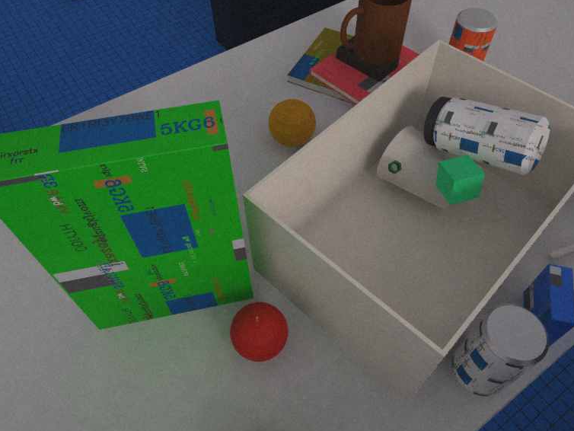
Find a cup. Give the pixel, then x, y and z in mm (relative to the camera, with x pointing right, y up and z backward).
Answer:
(414, 165), at (178, 70, -671)

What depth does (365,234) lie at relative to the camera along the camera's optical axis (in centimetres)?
69.4

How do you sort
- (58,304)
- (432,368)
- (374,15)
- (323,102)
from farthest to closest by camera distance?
(323,102) → (374,15) → (58,304) → (432,368)

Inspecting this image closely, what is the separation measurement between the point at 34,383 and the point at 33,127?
5.189 ft

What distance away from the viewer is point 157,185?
420mm

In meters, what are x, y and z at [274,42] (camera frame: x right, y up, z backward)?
(-0.025, 0.345, -0.957)

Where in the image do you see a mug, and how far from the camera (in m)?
[379, 23], 0.770 m

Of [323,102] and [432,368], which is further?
[323,102]

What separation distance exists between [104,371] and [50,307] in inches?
4.86

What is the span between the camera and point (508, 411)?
1.271m

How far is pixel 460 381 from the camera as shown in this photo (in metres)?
0.570

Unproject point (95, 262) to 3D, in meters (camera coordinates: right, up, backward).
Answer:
(-0.196, -0.048, -0.496)

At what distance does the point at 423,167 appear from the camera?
2.189ft

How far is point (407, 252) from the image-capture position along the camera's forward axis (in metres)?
0.676

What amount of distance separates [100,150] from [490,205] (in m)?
0.563

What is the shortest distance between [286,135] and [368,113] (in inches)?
6.23

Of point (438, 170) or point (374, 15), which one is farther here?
point (374, 15)

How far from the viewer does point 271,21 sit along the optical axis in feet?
6.848

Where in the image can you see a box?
[553,300]

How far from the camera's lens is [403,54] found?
2.907ft

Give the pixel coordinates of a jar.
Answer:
(487, 133)
